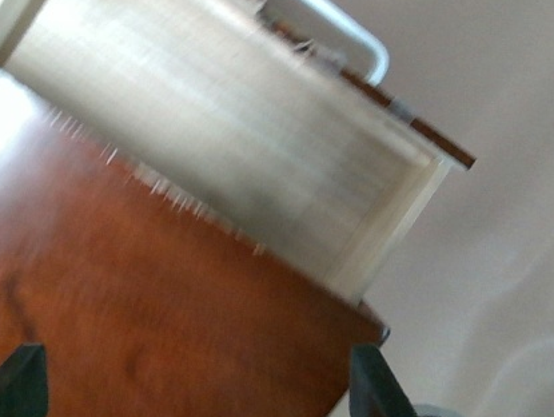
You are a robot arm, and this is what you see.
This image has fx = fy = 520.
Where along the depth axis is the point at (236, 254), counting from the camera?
32.5 centimeters.
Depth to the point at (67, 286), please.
30.7 centimeters.
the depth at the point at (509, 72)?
56.2 centimeters.
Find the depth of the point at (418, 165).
40.0 centimeters.
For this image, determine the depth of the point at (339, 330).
35.6 centimeters.
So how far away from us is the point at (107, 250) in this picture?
30.6 centimeters.
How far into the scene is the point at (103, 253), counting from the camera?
30.6 centimeters.
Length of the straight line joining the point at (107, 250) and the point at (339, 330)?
16.1 centimeters.
